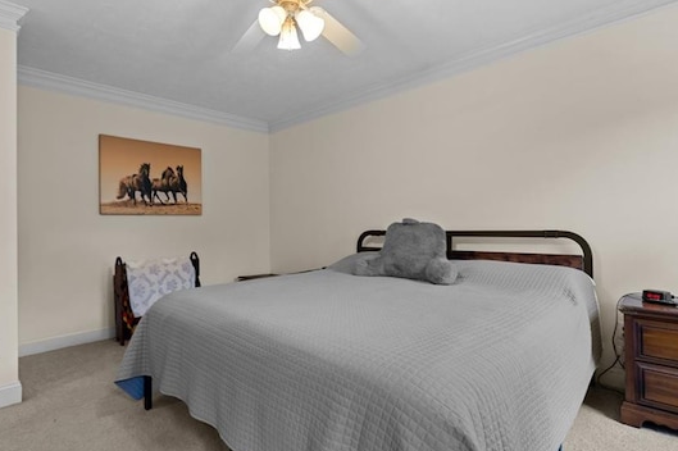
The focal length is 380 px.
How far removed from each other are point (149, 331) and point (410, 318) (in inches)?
57.4

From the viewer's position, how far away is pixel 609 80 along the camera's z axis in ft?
8.06

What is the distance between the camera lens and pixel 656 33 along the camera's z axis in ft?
7.54

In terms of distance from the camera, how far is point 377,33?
8.68 feet

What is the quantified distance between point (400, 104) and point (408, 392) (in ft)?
9.72

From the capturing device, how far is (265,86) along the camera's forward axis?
3.59 meters

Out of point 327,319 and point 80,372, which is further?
point 80,372

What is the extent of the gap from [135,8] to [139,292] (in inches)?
92.3

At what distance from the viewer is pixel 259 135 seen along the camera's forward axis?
15.8 feet

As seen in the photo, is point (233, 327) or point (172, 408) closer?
point (233, 327)

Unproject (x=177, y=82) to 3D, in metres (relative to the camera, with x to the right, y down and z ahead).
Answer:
(-1.49, -1.32, 3.44)

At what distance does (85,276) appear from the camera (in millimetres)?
3472

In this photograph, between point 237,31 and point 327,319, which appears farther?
point 237,31

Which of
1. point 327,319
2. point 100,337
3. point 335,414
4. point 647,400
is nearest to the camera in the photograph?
point 335,414

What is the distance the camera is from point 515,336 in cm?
143

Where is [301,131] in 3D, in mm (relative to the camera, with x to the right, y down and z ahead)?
(-447, -1121, 4474)

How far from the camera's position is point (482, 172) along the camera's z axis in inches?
119

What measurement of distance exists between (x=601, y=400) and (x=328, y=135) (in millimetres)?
3230

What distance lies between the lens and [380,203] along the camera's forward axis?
3689mm

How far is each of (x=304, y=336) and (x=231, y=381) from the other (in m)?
0.40

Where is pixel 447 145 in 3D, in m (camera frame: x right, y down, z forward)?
(0.91, -0.68, 3.21)

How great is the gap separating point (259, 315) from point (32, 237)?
2703mm

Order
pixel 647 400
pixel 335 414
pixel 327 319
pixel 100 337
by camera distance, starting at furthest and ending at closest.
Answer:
1. pixel 100 337
2. pixel 647 400
3. pixel 327 319
4. pixel 335 414
